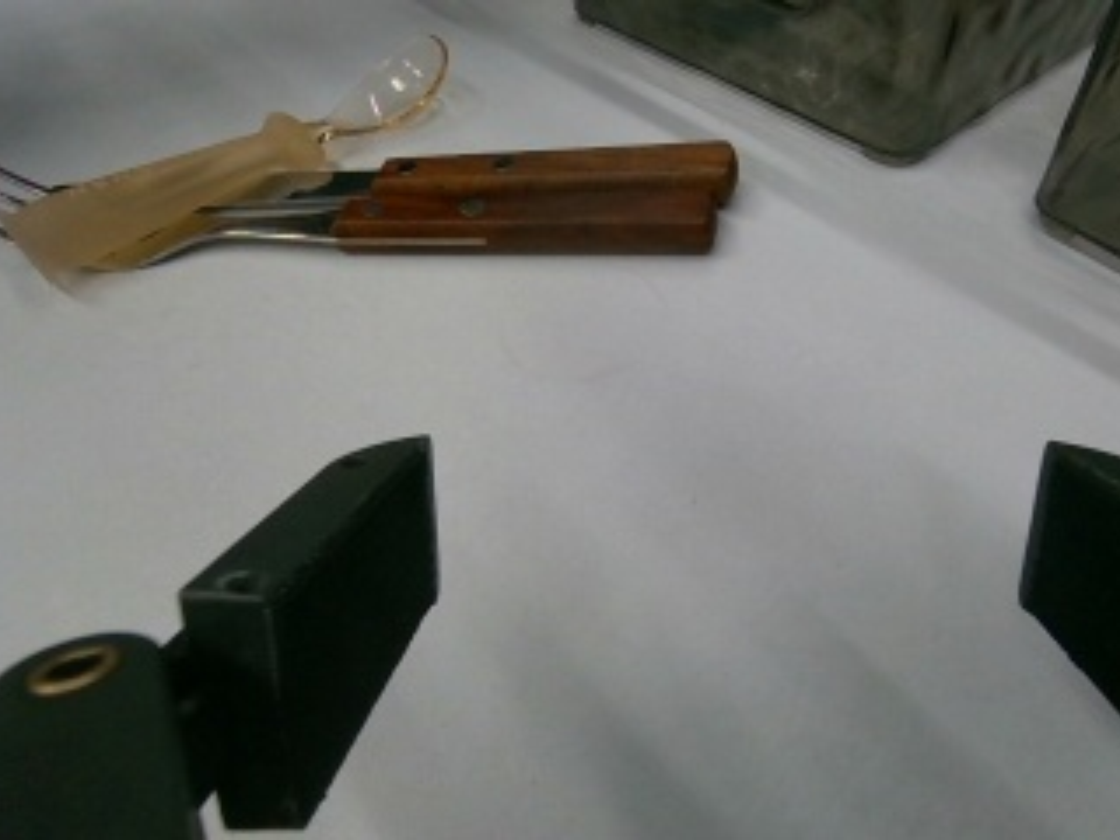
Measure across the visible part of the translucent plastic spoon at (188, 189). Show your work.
True size ~ 12.7 cm
Opposite edges: (30, 257), (439, 83)
Apparent size = sqrt((439 - 30)**2 + (257 - 83)**2) = 444 px
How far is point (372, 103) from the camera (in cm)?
24.9
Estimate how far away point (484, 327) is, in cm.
18.0
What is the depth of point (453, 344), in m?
0.177
